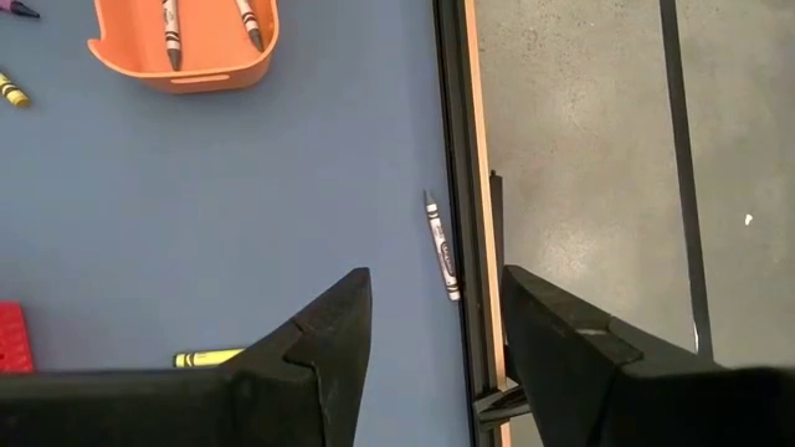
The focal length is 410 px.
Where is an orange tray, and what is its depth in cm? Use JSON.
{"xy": [133, 47], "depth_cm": 26.5}
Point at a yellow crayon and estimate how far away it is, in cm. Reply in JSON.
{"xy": [205, 355], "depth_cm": 28.1}
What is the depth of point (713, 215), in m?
1.460
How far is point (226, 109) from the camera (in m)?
0.291
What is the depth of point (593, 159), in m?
1.337
